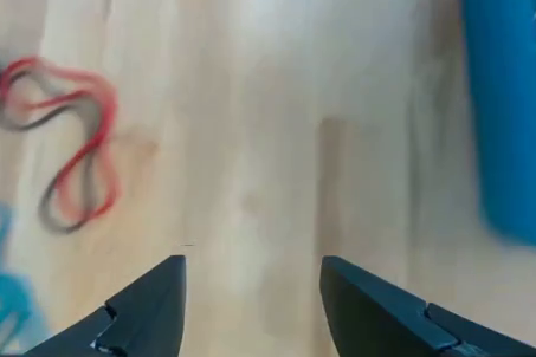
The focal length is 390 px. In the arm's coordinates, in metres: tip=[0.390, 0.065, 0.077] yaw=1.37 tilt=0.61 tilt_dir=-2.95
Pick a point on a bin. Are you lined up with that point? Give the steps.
Bin: at (511, 142)
Where the gripper would land, going straight down: (290, 283)
Gap right in the picture ≈ 0.090 m
Gap up in the picture ≈ 0.053 m
Picture right, in the arm's axes = (cos(yaw), sin(yaw)) = (cos(1.37), sin(1.37)) = (0.199, 0.980)
Picture up, in the arm's axes = (-sin(yaw), cos(yaw)) = (-0.980, 0.199)
Move = gap right · picture right + gap up · picture up = 0.090 · (0.199, 0.980) + 0.053 · (-0.980, 0.199) = (-0.034, 0.099) m
Target = tip + move = (0.390, 0.065) + (-0.034, 0.099) = (0.356, 0.164) m
Length of the move = √((-0.034)² + 0.099²) = 0.105 m
Lined up (within 0.02 m)? 0.105 ≥ 0.02, so no
